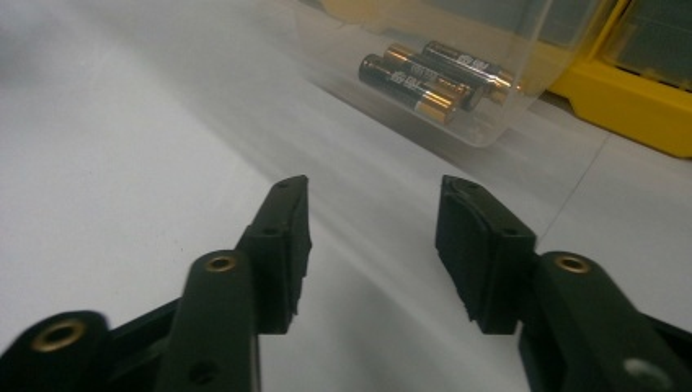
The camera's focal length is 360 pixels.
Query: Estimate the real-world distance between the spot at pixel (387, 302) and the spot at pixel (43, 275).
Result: 12.8 cm
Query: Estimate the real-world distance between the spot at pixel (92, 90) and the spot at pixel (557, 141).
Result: 26.3 cm
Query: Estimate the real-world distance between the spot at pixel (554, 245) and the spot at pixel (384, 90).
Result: 9.7 cm
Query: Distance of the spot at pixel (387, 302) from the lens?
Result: 12.6 cm
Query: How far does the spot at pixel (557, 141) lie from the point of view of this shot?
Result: 18.1 cm
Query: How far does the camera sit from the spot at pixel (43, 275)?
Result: 13.1 cm
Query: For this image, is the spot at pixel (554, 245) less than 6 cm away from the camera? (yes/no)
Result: No
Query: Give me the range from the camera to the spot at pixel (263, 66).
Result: 22.7 cm
